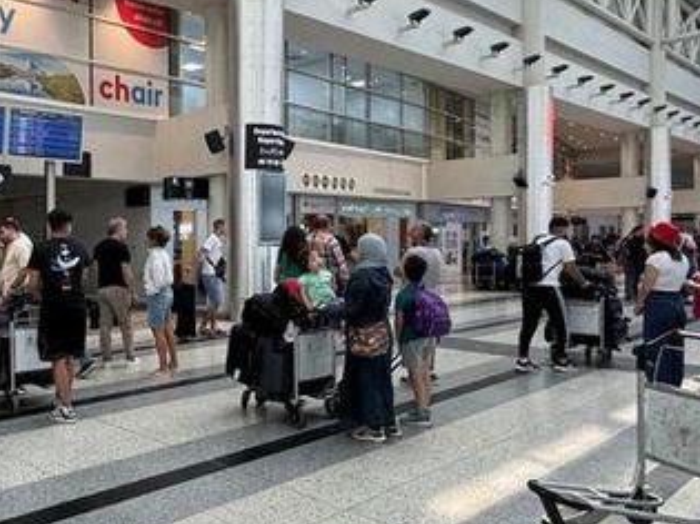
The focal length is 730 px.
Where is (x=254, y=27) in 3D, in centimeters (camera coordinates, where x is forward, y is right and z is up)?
(1073, -144, 346)

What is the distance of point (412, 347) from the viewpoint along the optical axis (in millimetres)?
5399

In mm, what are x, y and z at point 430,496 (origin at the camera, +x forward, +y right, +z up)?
(3914, 416, -1251)

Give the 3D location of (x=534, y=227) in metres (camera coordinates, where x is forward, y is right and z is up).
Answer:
(17.11, 4.15, 0.78)

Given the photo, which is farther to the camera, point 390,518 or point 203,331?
point 203,331

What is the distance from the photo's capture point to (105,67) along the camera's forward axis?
1345 cm

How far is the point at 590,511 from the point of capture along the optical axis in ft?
10.4

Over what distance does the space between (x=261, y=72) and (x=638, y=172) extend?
17553 millimetres

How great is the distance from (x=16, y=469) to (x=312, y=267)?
2517mm

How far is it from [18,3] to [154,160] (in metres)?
3.59

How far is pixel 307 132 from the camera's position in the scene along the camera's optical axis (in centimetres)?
1713

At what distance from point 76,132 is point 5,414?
5540mm

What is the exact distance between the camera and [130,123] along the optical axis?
12.7m

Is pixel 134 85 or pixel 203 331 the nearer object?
pixel 203 331

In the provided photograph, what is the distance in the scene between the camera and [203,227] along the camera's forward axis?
45.5ft

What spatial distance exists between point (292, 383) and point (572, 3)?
17.5 meters

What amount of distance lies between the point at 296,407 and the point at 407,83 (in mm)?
16608

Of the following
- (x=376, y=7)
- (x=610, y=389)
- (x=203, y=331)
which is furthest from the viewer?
(x=376, y=7)

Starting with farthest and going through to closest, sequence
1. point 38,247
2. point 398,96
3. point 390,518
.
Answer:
point 398,96
point 38,247
point 390,518

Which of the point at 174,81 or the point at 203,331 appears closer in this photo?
the point at 203,331

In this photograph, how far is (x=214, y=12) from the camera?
11283 mm

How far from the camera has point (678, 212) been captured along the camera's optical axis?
28.5 m

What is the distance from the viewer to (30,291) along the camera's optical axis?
530 centimetres
